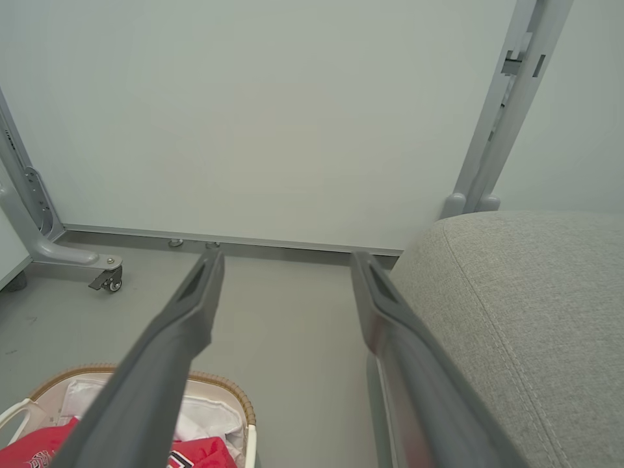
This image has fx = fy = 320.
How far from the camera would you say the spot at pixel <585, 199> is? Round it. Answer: 69 cm
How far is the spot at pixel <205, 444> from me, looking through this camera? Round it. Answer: 34 cm
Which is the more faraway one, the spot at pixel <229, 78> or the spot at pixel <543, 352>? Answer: The spot at pixel <229, 78>
